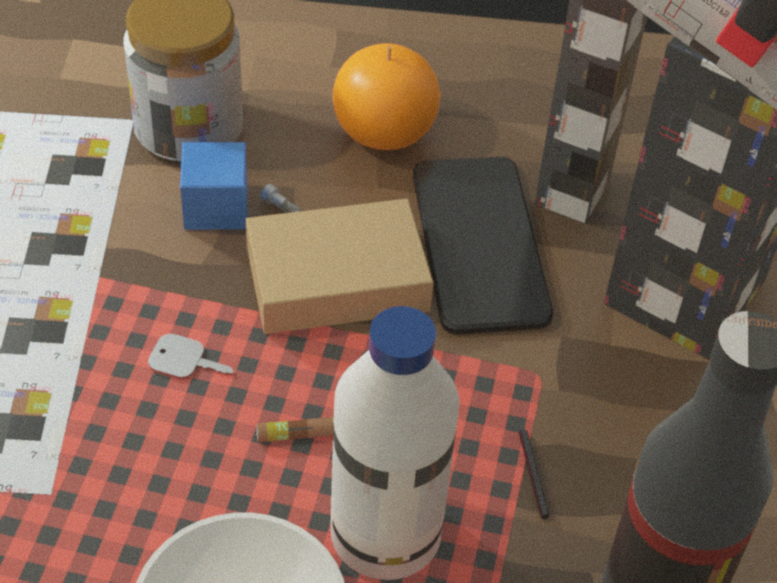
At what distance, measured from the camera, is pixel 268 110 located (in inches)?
39.81

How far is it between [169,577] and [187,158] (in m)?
0.281

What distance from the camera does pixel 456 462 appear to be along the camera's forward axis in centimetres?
83.2

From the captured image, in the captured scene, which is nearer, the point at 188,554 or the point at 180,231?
the point at 188,554

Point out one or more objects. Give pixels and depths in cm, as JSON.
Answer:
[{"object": "box", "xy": [337, 265], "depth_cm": 88.5}, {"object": "battery", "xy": [295, 429], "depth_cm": 83.0}]

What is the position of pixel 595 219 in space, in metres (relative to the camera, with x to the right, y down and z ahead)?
(0.134, -0.047, 0.959)

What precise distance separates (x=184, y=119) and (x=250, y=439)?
22.5cm

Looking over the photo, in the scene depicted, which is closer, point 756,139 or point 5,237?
point 756,139

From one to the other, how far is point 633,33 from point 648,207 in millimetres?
104

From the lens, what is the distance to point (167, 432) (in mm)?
836

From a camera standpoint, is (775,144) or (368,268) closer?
(775,144)

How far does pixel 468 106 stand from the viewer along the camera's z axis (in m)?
1.023

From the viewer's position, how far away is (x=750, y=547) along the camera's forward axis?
80.6 centimetres

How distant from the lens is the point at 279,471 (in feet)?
2.700

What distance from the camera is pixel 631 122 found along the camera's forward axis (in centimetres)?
102.0

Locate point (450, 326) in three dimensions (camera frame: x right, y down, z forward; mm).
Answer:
(37, 21, 887)

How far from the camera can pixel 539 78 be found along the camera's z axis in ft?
3.430

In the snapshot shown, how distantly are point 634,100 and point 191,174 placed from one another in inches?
12.76
